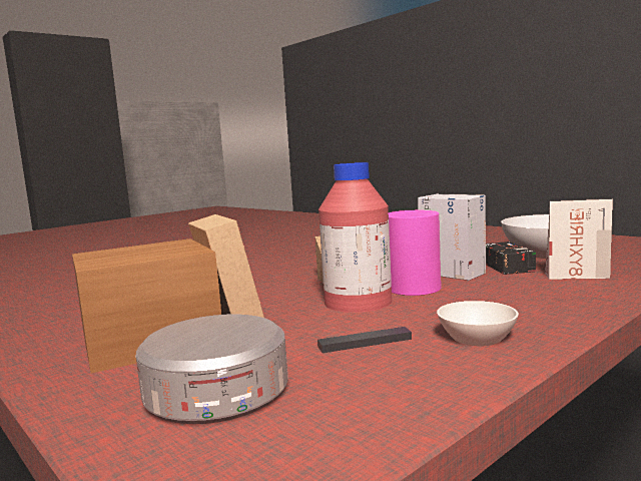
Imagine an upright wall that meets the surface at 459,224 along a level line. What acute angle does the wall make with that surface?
About 0 degrees
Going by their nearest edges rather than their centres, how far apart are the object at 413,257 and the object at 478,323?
About 8.7 centimeters
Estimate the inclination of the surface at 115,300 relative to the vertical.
About 0 degrees
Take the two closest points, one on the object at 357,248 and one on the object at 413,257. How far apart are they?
About 1.0 centimeters
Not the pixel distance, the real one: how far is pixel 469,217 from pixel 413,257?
About 8.0 centimeters
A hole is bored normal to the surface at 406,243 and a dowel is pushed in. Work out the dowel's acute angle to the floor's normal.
About 90 degrees
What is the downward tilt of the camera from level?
About 10 degrees
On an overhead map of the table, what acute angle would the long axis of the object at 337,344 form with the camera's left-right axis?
About 14 degrees
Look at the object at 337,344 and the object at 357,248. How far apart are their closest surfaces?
About 6.2 centimeters
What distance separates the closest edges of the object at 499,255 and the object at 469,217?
About 1.4 centimeters
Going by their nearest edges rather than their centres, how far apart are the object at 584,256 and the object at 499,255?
About 1.2 centimeters
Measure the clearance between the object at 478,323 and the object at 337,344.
About 2.1 centimeters
